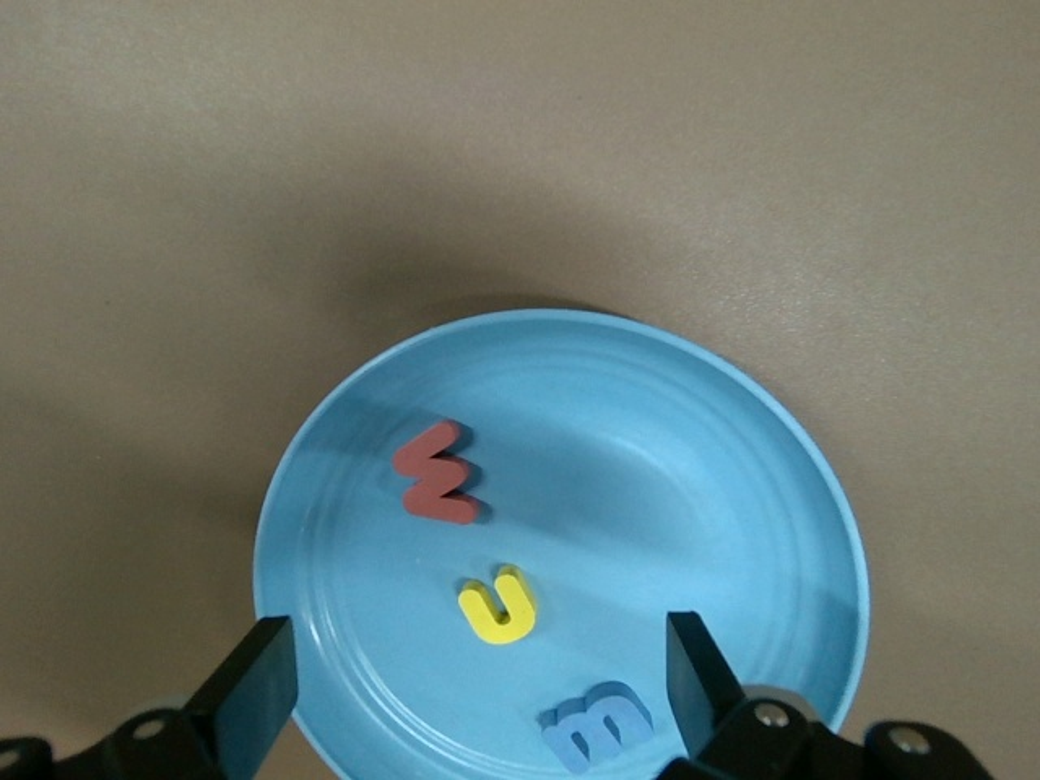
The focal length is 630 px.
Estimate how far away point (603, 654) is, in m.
0.22
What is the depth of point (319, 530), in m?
0.22
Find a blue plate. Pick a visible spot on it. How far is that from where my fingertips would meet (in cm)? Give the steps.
Where the fingertips would meet: at (482, 621), depth ≈ 16.4 cm
Blue plate: at (652, 473), depth ≈ 20.8 cm
Forward = object depth − fingertip depth = 20.8 − 16.4 = 4.4 cm
Right of the fingertips ≈ 5.3 cm
Down from the fingertips ≈ -3.3 cm
Total distance = √(forward² + right² + down²) = √(4.4² + 5.3² + (-3.3)²) = 7.6 cm
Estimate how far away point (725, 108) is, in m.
0.19
